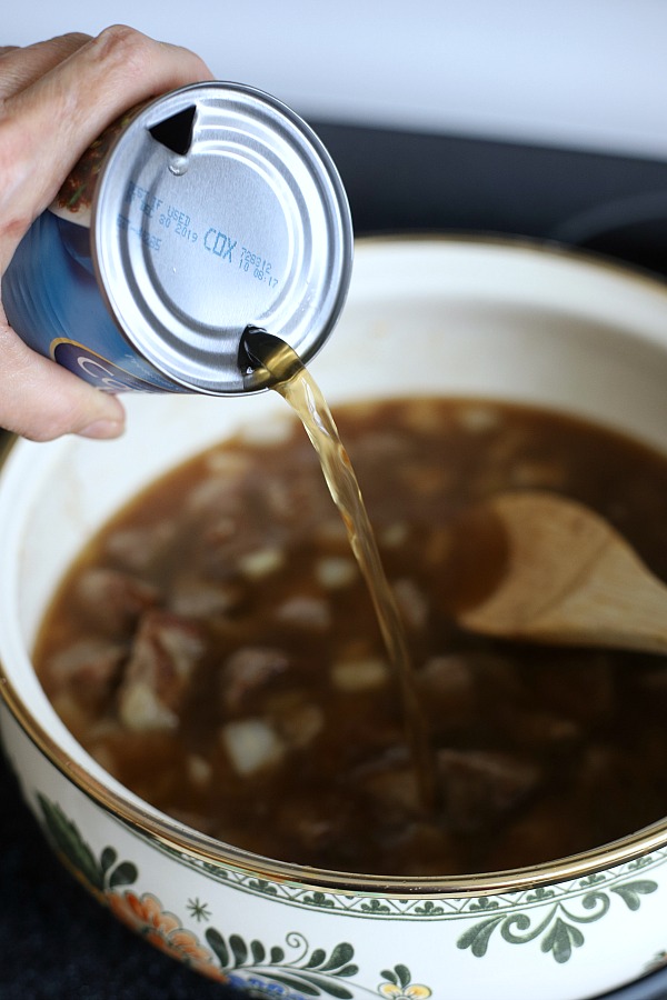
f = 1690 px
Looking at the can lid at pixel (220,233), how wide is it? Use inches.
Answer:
Around 2.5 inches, I'd say.
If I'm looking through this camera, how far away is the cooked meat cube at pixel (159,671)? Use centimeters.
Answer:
The camera is 45.1 centimeters from the cooked meat cube at pixel (159,671).
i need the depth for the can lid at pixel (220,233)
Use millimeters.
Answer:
Roughly 350 millimeters.
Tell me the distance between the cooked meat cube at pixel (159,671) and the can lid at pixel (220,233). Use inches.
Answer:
Approximately 5.7 inches.
